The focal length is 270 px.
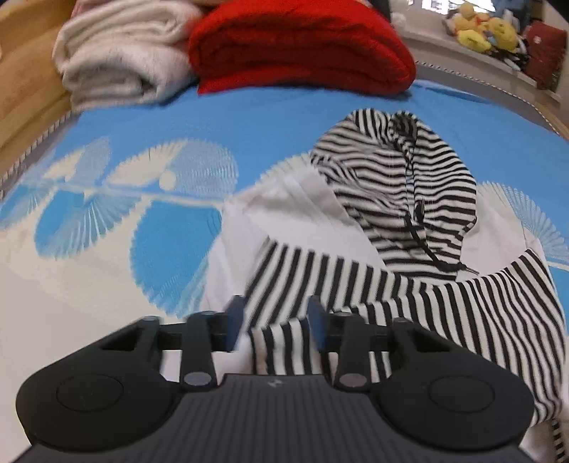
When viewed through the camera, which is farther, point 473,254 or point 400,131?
point 400,131

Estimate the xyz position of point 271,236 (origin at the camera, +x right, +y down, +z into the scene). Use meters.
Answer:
(-0.007, -0.002, 0.301)

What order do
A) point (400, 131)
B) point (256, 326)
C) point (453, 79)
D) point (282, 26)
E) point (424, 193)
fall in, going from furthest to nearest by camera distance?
point (453, 79) → point (282, 26) → point (400, 131) → point (424, 193) → point (256, 326)

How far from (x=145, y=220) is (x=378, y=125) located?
0.401m

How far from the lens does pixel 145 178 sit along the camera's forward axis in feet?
1.348

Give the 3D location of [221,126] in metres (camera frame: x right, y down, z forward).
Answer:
(-0.115, -0.226, 0.498)

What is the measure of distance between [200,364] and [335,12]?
658 millimetres

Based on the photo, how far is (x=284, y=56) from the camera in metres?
0.534

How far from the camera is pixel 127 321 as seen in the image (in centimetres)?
25.3

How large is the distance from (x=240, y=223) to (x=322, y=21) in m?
0.492

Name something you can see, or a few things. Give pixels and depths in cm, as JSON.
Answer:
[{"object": "striped sleeve cuff", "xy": [281, 349], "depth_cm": 20.6}, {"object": "black-and-white striped hood", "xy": [402, 185], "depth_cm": 34.0}, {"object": "blue patterned bed cover", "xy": [249, 118], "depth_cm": 51.1}]

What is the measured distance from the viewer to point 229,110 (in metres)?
0.544

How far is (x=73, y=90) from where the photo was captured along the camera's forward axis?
0.642 meters

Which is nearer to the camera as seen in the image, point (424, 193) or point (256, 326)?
point (256, 326)

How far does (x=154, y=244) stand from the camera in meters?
0.319

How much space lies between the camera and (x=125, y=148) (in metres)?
0.491

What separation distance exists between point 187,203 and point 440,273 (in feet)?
1.119

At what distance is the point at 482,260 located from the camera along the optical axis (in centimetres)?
26.5
